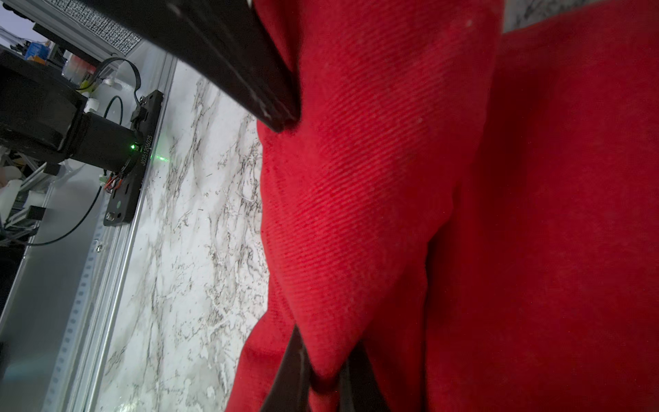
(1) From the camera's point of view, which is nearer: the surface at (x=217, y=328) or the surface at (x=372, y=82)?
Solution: The surface at (x=372, y=82).
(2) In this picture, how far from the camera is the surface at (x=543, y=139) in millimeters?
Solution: 90 mm.
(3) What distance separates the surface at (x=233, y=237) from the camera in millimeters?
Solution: 199 mm.
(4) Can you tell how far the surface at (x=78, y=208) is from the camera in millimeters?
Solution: 425 mm.
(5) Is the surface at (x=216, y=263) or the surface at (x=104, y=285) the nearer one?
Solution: The surface at (x=216, y=263).
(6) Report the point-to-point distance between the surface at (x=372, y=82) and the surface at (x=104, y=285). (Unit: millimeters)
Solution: 386 mm.
